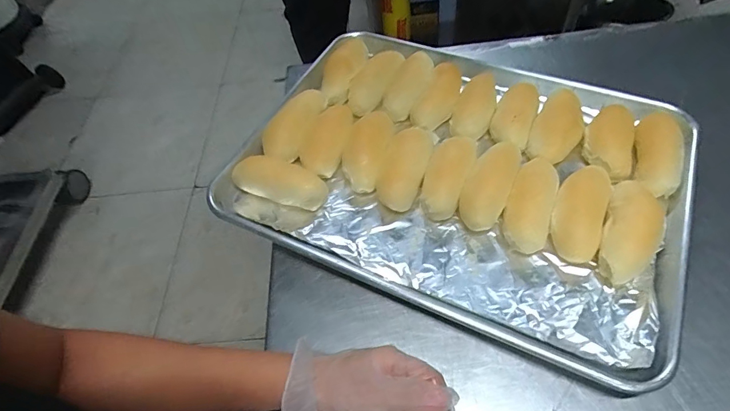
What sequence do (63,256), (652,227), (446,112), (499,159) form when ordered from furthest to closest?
(63,256)
(446,112)
(499,159)
(652,227)

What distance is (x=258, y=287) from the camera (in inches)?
60.05

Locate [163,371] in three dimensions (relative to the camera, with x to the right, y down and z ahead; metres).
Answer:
(-0.150, 0.124, 0.323)

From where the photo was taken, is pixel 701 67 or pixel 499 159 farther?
pixel 701 67

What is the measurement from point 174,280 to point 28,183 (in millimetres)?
595

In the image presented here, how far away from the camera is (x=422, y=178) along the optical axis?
0.431 meters

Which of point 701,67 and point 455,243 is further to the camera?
point 701,67

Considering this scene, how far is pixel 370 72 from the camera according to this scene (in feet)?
1.748

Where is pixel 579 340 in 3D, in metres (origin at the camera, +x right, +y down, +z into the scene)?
(0.176, 0.111, 0.338)

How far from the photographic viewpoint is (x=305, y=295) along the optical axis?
0.400 m

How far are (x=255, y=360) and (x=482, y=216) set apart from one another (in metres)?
0.234

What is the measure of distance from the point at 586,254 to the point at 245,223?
0.329m

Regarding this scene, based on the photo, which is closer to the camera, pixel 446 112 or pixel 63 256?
pixel 446 112

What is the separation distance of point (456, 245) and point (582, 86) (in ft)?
0.858

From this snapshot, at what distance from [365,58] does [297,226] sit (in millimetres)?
260

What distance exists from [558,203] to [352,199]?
207 mm

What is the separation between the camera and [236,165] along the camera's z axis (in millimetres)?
466

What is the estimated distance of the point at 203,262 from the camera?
5.076 feet

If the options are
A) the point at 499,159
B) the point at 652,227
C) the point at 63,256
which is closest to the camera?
the point at 652,227

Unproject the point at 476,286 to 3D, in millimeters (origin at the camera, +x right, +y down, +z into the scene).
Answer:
(103, 74, 381)

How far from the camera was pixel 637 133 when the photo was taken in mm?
442

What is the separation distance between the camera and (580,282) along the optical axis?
374mm

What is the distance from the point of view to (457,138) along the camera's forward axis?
45.0 cm
